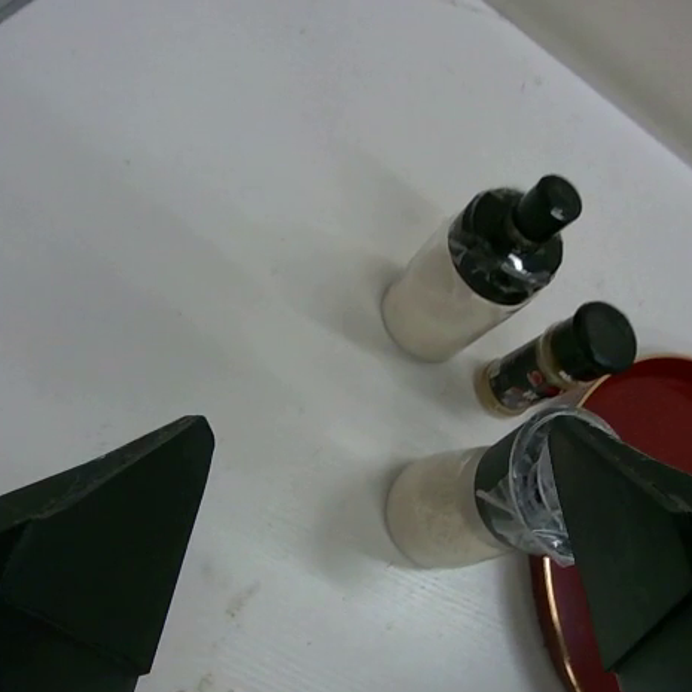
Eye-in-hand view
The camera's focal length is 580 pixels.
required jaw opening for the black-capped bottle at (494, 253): 5.7 cm.
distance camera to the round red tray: 45.4 cm.
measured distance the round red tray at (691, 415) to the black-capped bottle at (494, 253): 27.1 cm.
